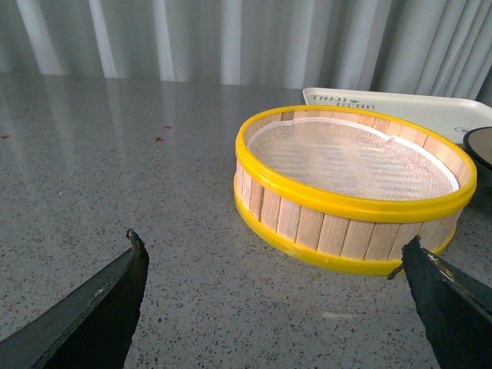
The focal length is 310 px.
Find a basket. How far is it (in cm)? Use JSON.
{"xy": [332, 230], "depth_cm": 22.2}
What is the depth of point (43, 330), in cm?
6.2
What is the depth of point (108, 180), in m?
0.34
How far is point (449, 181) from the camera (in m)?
0.29
